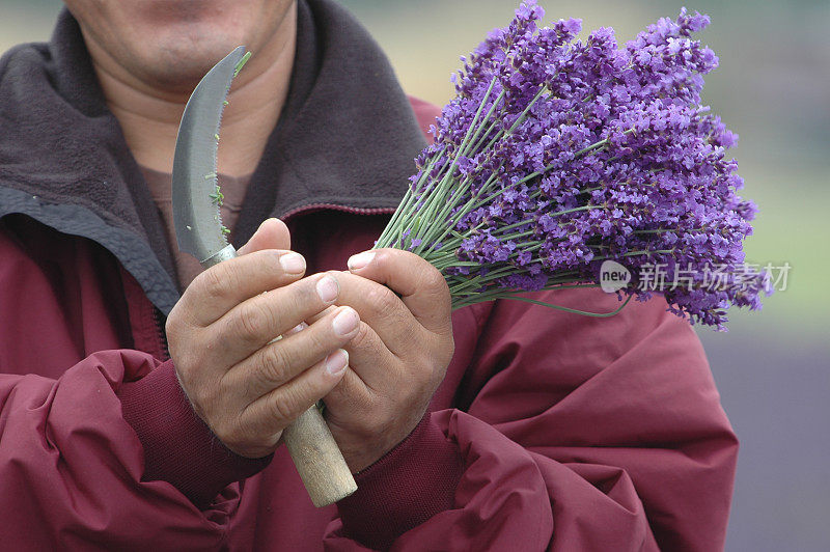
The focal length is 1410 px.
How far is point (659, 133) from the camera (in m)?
0.70
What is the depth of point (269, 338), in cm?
67.9
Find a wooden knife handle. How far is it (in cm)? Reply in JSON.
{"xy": [309, 442], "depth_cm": 70.6}
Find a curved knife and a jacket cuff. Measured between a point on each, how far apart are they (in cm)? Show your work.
Curved knife: at (216, 248), depth ~ 71.7 cm
Jacket cuff: at (180, 439), depth ~ 73.7 cm
Gap across the image ~ 10.2 cm
Depth gap = 73.7 - 71.7 = 2.0 cm
Total distance = sqrt(gap across the image**2 + depth gap**2) = sqrt(10.2**2 + 2.0**2) = 10.4 cm
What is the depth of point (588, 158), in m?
0.71
